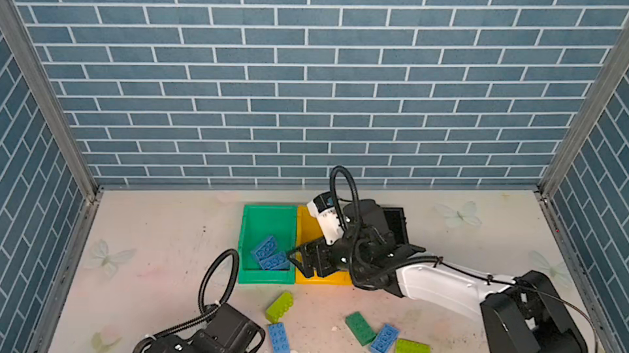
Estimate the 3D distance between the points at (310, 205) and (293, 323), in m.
0.262
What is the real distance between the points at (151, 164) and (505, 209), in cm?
90.1
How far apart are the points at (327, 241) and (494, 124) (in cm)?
54.4
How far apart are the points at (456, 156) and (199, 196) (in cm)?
65.7
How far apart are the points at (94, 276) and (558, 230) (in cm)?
112.8
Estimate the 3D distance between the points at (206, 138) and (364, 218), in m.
0.542
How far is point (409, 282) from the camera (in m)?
0.711
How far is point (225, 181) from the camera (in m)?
1.260
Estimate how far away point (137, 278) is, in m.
1.066
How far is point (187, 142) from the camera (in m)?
1.162
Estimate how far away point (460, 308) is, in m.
0.618
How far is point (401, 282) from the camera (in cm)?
71.6
